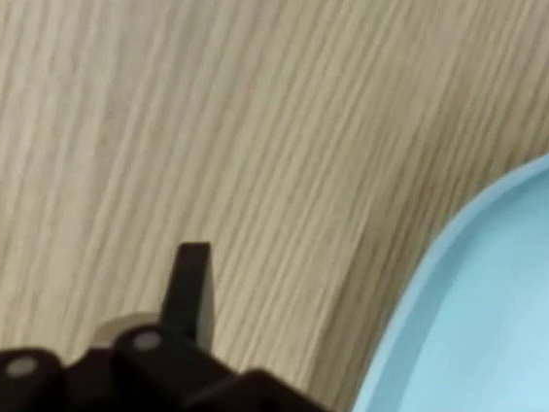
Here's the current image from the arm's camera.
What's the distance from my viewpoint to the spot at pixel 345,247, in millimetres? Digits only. 216
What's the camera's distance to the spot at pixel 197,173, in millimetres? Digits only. 216
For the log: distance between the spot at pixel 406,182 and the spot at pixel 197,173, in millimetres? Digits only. 63
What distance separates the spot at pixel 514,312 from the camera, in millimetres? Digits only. 214
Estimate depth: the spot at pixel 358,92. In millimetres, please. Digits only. 207
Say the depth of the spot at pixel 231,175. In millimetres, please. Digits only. 215
